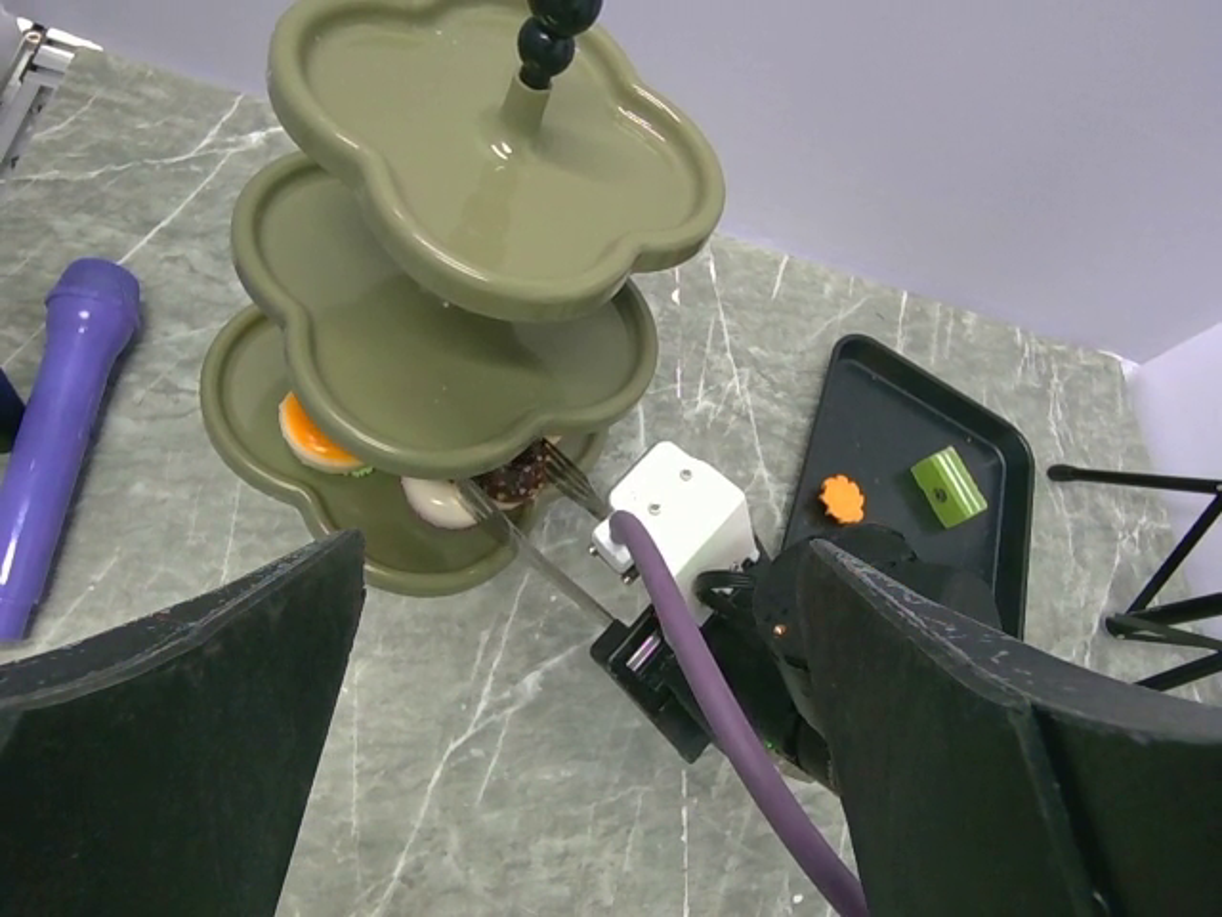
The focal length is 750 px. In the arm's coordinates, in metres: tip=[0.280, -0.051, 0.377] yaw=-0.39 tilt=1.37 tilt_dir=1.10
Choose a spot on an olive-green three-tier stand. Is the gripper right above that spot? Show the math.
Olive-green three-tier stand: at (434, 258)
Where the gripper would land: (377, 745)
Gap right in the image ≈ -0.030 m, ignoring height (the point only appears right of the landing spot because of the viewpoint)
Gap up in the image ≈ 0.141 m
Image right, in the arm's axes = (cos(yaw), sin(yaw)) = (cos(-0.39), sin(-0.39)) = (0.925, -0.380)
Image up, in the arm's axes = (-sin(yaw), cos(yaw)) = (0.380, 0.925)
Move = gap right · image right + gap up · image up = -0.030 · (0.925, -0.380) + 0.141 · (0.380, 0.925) = (0.026, 0.142) m
New position = tip + move = (0.280, -0.051) + (0.026, 0.142) = (0.306, 0.091) m
Distance to move = √(0.026² + 0.142²) = 0.144 m
Lined up (within 0.02 m)? 0.144 ≥ 0.02, so no
